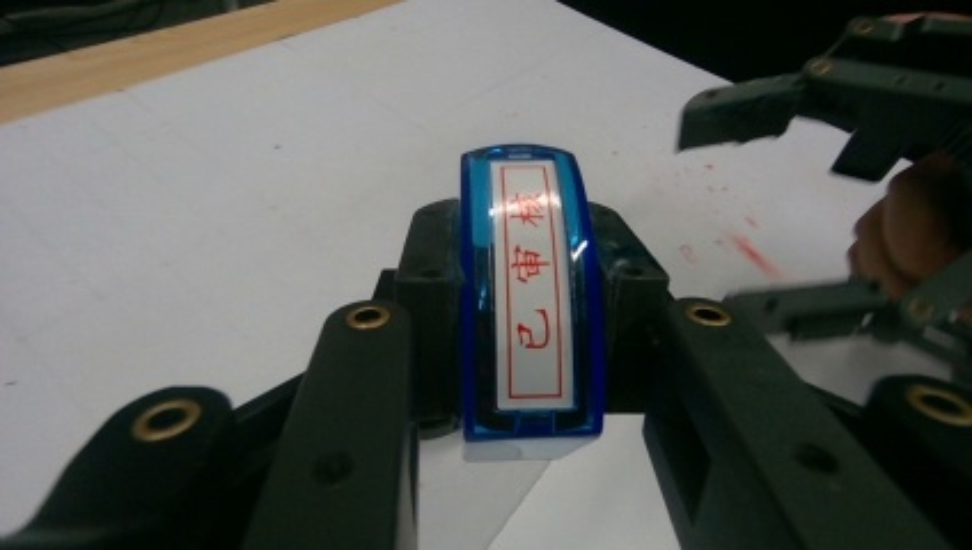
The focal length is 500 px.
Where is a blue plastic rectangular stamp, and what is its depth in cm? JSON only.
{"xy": [530, 289], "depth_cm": 8.9}
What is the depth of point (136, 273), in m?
0.23
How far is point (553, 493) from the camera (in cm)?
19.7
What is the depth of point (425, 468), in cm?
19.6
